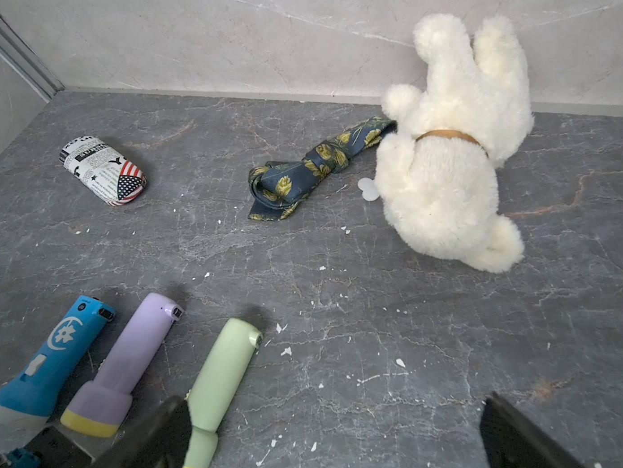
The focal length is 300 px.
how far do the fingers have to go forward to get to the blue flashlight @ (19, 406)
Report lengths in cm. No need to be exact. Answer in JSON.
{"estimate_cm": 11}

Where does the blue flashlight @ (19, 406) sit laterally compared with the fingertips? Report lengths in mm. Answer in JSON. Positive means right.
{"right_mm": -289}

